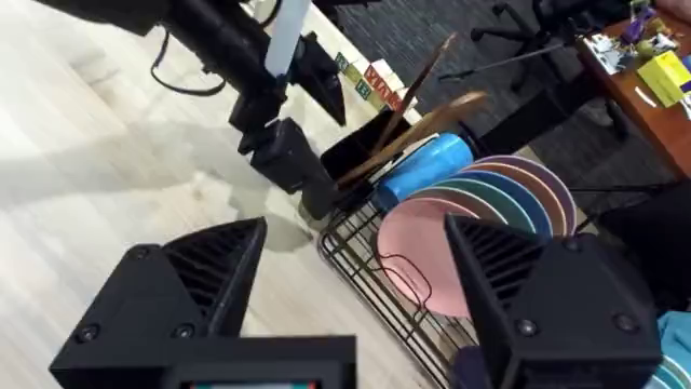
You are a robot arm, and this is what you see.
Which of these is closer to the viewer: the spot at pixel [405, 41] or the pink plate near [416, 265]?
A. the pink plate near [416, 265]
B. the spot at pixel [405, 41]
A
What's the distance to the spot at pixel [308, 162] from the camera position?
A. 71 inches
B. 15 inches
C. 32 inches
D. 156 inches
B
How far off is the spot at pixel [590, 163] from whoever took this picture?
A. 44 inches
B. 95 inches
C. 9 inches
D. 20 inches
B
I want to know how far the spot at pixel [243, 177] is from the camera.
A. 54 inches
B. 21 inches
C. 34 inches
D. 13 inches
B
